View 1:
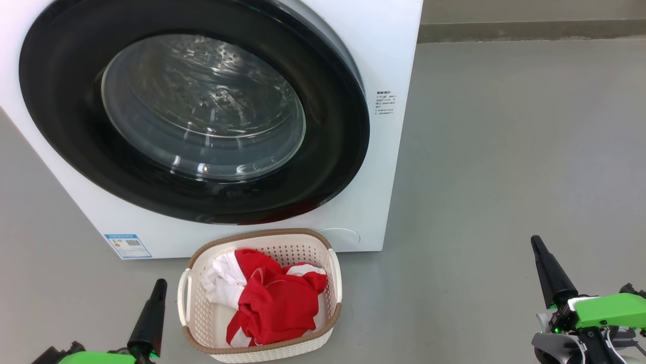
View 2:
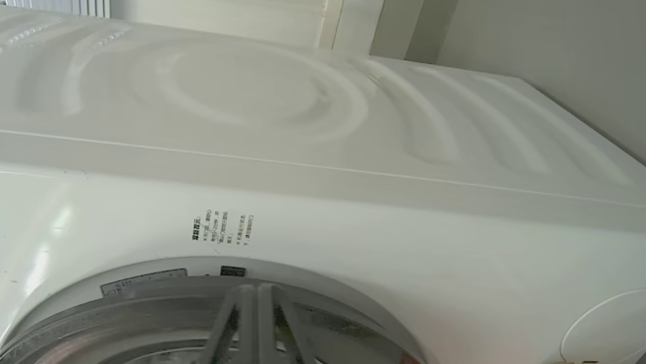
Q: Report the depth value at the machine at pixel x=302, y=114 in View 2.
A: 50.2 cm
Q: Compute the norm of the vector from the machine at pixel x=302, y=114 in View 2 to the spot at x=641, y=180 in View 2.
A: 33.9 cm
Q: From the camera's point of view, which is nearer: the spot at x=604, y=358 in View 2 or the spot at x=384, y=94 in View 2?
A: the spot at x=604, y=358 in View 2
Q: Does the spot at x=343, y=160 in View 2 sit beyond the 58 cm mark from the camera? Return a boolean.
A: false
